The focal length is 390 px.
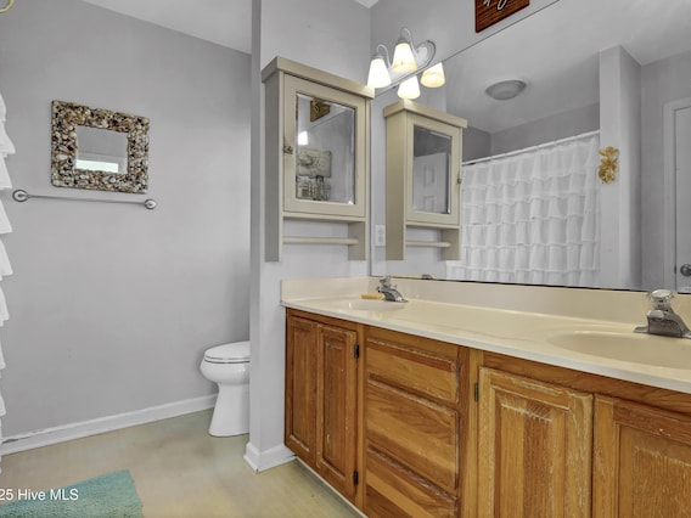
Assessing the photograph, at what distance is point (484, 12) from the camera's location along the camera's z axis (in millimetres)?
1742

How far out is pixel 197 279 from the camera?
2843 mm

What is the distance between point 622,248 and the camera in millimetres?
1271

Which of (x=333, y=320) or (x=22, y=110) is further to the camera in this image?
(x=22, y=110)

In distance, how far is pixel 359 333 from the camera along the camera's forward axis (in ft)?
5.05

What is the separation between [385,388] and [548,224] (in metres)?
0.86

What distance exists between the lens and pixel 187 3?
8.04 ft

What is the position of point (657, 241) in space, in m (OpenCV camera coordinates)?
(0.98, -0.05, 1.20)

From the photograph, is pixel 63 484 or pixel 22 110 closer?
pixel 63 484

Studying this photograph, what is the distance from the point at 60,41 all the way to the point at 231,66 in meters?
1.03

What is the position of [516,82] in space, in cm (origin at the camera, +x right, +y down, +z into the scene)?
(71, -73, 160)

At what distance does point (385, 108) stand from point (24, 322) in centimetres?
238

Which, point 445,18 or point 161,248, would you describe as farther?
point 161,248

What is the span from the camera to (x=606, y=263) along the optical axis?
1.31 metres

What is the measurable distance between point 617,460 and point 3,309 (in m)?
2.39

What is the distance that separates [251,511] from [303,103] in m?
1.91

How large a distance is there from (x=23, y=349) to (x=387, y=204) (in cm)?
222

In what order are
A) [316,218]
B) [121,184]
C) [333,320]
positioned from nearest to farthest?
1. [333,320]
2. [316,218]
3. [121,184]

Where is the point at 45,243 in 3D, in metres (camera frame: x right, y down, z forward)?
(-1.73, -0.09, 2.35)

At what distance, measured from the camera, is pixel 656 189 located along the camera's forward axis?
1.19 metres

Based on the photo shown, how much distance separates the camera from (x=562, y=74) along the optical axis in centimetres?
143

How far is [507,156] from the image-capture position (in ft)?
5.30

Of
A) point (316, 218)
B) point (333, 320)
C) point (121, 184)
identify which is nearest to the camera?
point (333, 320)
